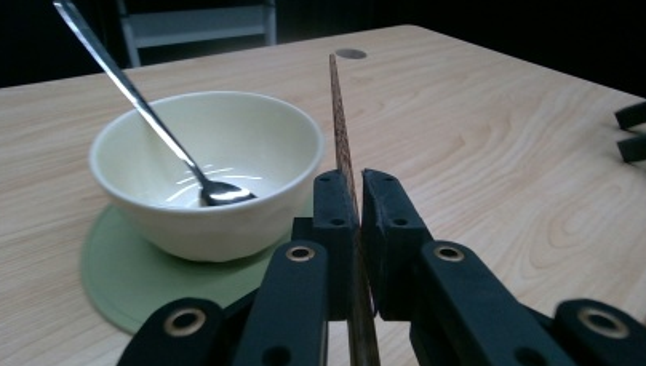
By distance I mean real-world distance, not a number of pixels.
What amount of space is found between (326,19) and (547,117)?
2061 mm

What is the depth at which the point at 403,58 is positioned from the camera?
543mm

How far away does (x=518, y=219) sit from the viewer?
0.263 meters

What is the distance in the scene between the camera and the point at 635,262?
239 millimetres

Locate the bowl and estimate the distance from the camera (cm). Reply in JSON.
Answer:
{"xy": [218, 230], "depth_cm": 15.6}

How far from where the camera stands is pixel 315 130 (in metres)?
0.204

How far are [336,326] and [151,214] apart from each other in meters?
0.108

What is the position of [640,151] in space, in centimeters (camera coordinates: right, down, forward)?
(29.8, -3.0, 32.7)

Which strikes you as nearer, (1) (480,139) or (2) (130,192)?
(2) (130,192)

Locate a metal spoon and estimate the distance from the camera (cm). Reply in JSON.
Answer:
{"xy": [131, 98], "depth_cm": 20.3}

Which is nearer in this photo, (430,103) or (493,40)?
(430,103)

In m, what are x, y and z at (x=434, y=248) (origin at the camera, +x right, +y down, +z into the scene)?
(0.023, 0.014, 0.073)

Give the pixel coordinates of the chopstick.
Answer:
(339, 125)

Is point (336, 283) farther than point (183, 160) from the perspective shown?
No

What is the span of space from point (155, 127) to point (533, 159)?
1.080ft

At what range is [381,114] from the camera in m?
0.380

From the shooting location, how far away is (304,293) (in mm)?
60

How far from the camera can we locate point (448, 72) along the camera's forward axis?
1.666 feet

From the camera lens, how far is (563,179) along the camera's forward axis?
0.312 metres

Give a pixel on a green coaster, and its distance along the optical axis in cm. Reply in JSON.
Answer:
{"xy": [131, 280], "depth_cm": 18.8}

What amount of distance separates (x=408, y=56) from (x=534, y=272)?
0.416m
